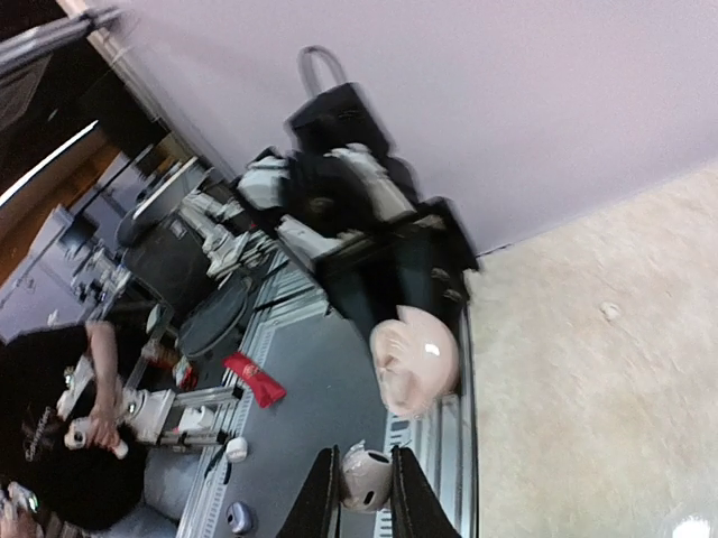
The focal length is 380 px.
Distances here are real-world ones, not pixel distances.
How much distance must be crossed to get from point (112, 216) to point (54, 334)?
11.080ft

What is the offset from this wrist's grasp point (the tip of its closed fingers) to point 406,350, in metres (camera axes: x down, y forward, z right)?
(-0.014, 0.083, 0.020)

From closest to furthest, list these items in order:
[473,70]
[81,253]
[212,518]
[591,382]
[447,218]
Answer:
[447,218], [591,382], [473,70], [212,518], [81,253]

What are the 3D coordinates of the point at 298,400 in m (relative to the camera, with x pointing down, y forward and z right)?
(0.246, 0.673, -0.115)

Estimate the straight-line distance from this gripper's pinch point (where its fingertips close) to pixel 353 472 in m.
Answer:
0.010

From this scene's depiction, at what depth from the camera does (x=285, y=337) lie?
839 mm

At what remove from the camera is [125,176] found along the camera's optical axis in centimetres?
358.8

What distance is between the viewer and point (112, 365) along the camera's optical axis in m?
0.812

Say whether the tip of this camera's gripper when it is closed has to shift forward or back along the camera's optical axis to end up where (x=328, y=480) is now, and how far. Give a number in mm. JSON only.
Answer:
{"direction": "back", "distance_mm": 18}

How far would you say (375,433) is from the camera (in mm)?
529

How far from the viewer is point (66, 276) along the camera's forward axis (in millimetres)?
2887

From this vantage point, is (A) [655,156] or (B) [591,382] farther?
(A) [655,156]

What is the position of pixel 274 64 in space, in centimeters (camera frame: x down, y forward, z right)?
(-31.4, 52.4, -13.4)

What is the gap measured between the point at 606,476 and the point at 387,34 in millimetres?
618

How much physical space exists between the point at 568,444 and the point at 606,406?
0.063m

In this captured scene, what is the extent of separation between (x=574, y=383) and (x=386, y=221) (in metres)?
0.346

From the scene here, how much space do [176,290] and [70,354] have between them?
148.1 cm

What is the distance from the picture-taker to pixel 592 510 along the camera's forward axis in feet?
0.953

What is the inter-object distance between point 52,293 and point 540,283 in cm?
378.5

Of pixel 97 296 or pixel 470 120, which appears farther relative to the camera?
pixel 97 296

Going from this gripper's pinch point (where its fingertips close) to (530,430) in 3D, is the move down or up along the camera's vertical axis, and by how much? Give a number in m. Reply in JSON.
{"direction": "down", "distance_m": 0.143}

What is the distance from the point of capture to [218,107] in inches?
23.01

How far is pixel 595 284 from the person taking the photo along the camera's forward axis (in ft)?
1.571

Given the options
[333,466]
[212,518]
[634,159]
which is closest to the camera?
[333,466]

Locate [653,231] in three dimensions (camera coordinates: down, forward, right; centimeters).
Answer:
(-5.5, 46.2, 44.4)

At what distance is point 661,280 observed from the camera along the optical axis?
0.408 m

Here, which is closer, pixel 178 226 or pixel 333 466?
pixel 333 466
